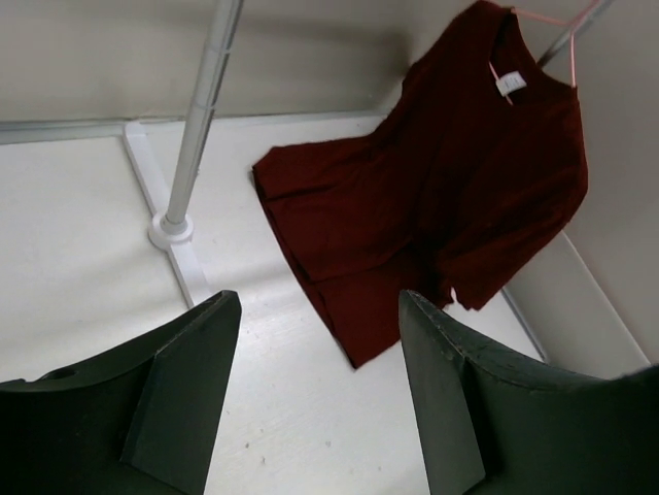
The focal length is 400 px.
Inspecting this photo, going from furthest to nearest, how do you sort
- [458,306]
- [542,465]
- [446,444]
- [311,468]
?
[458,306]
[311,468]
[446,444]
[542,465]

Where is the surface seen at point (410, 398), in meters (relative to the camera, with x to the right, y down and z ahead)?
(0.120, 0.223, 0.618)

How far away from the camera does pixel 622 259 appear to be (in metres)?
0.676

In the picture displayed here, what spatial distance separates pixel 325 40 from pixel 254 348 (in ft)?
1.722

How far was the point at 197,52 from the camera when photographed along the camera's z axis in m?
0.599

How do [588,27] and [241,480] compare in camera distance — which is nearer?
[241,480]

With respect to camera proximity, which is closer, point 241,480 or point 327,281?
point 241,480

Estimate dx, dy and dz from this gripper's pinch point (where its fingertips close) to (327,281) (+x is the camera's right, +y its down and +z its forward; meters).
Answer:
(-0.001, 0.028, 0.505)

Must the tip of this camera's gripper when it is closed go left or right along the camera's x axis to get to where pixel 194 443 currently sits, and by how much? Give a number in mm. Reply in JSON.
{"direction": "left", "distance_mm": 30}

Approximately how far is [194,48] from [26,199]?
31.2 centimetres

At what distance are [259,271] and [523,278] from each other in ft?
1.798

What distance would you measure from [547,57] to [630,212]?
291 mm

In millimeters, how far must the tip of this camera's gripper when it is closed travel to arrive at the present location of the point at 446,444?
72

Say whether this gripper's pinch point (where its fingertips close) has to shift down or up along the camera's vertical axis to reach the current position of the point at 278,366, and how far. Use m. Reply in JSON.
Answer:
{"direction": "down", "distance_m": 0.140}

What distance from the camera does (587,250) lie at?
71.7cm

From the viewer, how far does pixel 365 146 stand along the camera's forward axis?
80.9 centimetres

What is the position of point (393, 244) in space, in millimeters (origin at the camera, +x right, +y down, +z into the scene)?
(113, -15, 741)

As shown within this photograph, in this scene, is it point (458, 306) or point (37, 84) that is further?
point (458, 306)

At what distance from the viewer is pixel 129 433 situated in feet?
0.235

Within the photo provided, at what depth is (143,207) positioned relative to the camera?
22.87 inches

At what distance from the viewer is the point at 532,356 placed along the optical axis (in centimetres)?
77.4

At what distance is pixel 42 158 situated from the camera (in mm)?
554

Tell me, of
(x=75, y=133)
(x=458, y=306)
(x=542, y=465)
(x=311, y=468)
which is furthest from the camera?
(x=458, y=306)

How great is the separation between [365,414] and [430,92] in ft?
1.791

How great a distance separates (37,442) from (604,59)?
81.4cm

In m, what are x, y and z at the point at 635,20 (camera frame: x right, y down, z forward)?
(0.447, -0.343, 0.590)

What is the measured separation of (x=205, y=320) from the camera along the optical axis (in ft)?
0.368
